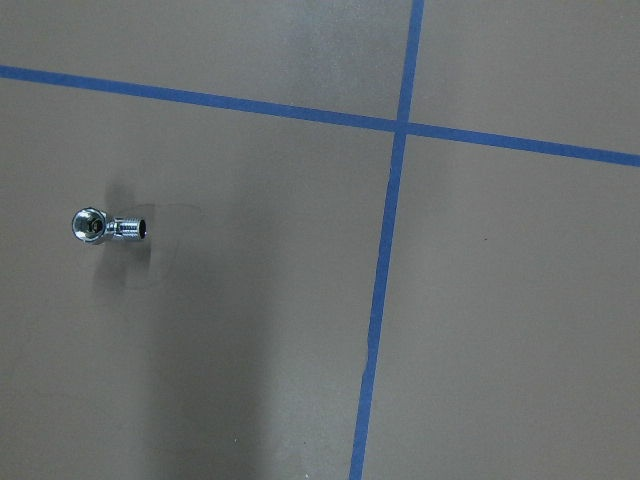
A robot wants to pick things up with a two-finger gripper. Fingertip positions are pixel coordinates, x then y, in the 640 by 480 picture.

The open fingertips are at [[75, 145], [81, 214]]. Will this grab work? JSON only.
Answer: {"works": false, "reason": "finger_hits_object"}

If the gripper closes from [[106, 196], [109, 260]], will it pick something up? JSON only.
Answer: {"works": true}

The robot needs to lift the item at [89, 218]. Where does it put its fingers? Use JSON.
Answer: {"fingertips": [[115, 196], [121, 257]]}

